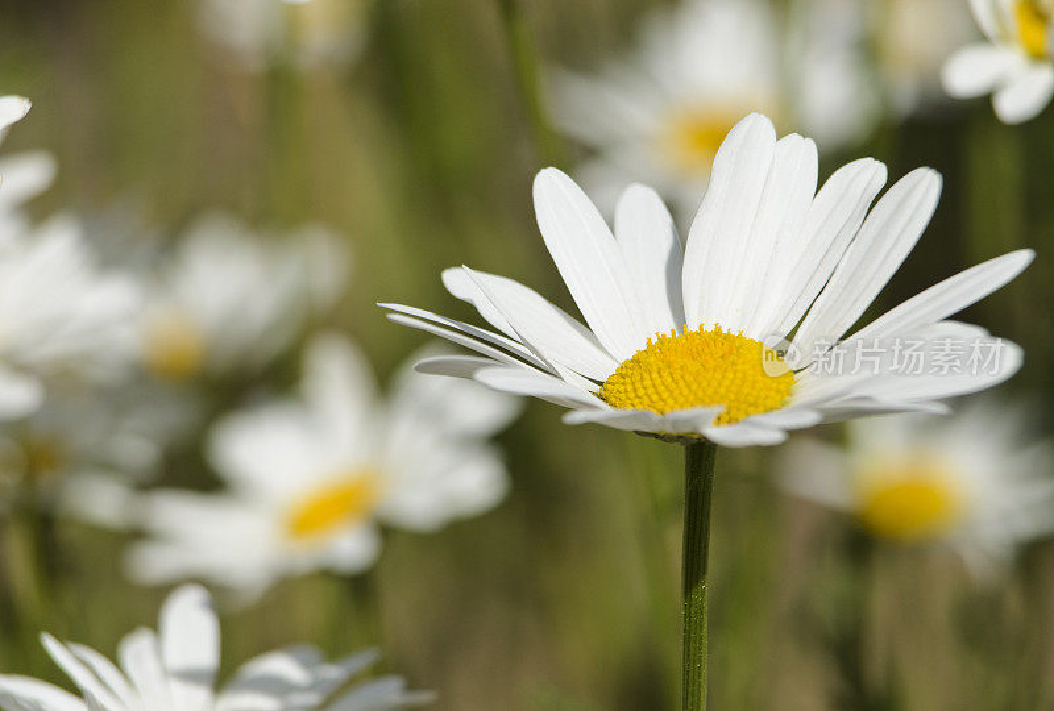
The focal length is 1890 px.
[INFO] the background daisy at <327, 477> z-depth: 9.3 in
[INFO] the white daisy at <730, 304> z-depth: 5.9 in
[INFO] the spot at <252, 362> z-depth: 10.8 in
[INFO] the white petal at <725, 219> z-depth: 5.8 in
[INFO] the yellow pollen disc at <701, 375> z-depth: 5.4 in
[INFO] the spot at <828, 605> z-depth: 7.9 in
